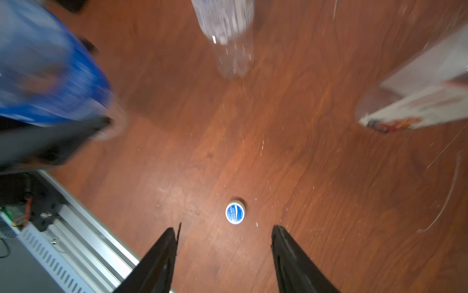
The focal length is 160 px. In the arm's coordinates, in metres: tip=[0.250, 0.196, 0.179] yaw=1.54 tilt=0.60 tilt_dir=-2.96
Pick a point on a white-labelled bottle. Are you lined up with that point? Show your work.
White-labelled bottle: at (228, 32)
Going straight down, the gripper lands at: (242, 191)
Gap right in the picture ≈ -0.009 m
Gap up in the picture ≈ 0.175 m
Picture right, in the arm's axes = (cos(yaw), sin(yaw)) = (cos(1.54), sin(1.54)) = (0.031, 1.000)
Picture up, in the arm's axes = (-sin(yaw), cos(yaw)) = (-1.000, 0.031)
Move = gap right × picture right + gap up × picture up = -0.009 × (0.031, 1.000) + 0.175 × (-1.000, 0.031) = (-0.175, -0.004) m
Target = tip + move = (0.250, 0.196) + (-0.175, -0.004) = (0.075, 0.192) m
Length of the move = √((-0.175)² + (-0.004)²) = 0.175 m
Lined up (within 0.02 m)? 0.175 ≥ 0.02, so no
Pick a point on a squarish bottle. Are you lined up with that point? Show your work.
Squarish bottle: at (418, 101)
Going straight down, the gripper lands at: (242, 191)
Gap right in the picture ≈ 0.173 m
Gap up in the picture ≈ 0.096 m
Picture right, in the arm's axes = (cos(yaw), sin(yaw)) = (cos(1.54), sin(1.54)) = (0.031, 1.000)
Picture up, in the arm's axes = (-sin(yaw), cos(yaw)) = (-1.000, 0.031)
Move = gap right × picture right + gap up × picture up = 0.173 × (0.031, 1.000) + 0.096 × (-1.000, 0.031) = (-0.091, 0.176) m
Target = tip + move = (0.250, 0.196) + (-0.091, 0.176) = (0.159, 0.372) m
Length of the move = √((-0.091)² + 0.176²) = 0.198 m
Lined up (within 0.02 m)? 0.198 ≥ 0.02, so no
